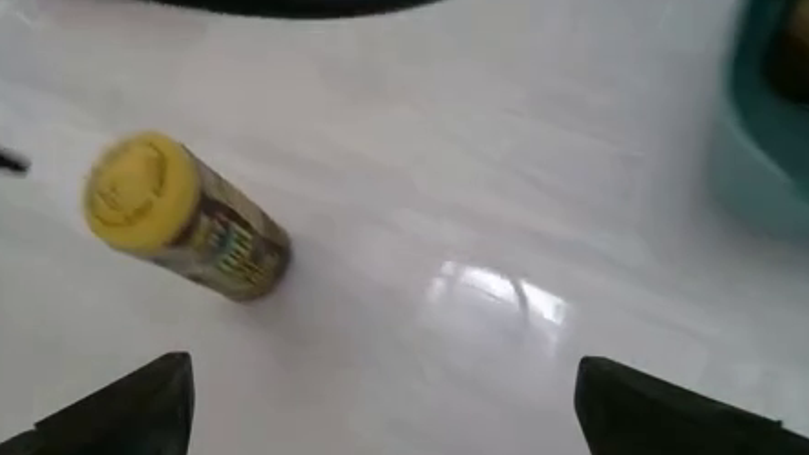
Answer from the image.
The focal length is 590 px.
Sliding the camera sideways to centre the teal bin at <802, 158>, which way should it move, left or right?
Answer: Right
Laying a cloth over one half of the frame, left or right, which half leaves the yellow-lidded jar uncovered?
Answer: Right
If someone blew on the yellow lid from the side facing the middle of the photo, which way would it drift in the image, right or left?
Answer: Left
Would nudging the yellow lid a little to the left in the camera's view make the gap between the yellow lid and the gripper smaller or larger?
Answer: Larger
